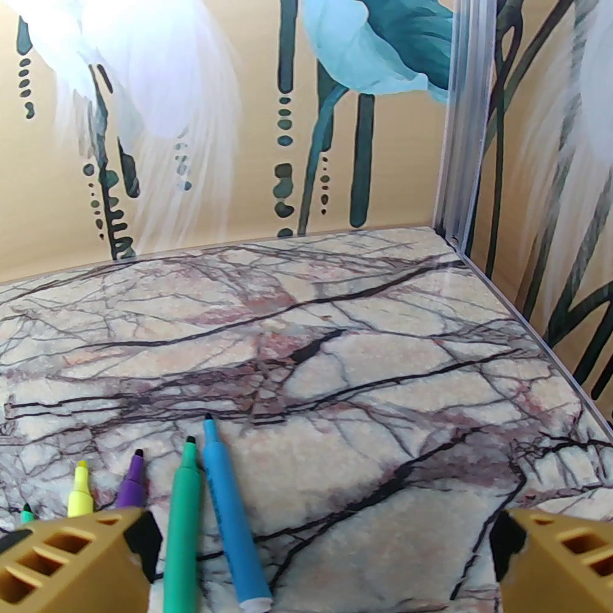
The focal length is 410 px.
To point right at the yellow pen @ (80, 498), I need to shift 136 millimetres to the left and 82 millimetres down.
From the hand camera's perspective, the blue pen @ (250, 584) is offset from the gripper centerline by 88 millimetres down.
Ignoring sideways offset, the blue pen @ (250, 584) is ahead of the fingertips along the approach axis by 14 millimetres.
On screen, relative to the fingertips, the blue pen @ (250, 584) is lower.
